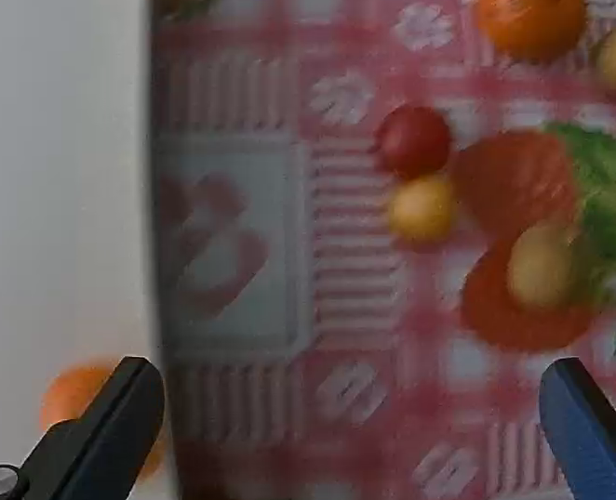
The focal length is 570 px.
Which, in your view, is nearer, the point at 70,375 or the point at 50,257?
the point at 70,375

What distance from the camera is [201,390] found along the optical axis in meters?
0.178

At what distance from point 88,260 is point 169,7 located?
9.4cm

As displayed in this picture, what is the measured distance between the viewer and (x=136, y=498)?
17.2cm

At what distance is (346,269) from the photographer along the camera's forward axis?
0.183 metres

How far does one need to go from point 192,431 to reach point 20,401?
2.37 inches

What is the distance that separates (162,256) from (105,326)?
0.030m

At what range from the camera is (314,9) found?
0.630 feet

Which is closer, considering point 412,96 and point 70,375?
point 70,375

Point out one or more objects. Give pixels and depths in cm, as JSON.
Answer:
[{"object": "yellow tomato", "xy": [421, 208], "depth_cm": 16.9}, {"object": "red tomato", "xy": [414, 140], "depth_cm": 17.0}, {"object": "kiwi", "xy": [541, 263], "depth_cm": 16.3}]

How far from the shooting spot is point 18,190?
0.592 ft

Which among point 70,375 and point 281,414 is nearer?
point 70,375

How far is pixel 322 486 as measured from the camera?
0.575ft

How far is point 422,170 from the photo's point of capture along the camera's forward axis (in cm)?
17.4

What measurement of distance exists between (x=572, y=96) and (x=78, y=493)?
0.198 metres

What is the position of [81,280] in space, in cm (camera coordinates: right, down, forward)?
(-7.4, 1.1, 17.8)

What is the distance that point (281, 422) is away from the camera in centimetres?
17.7

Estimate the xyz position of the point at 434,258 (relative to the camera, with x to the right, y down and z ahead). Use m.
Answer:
(0.041, 0.003, 0.183)
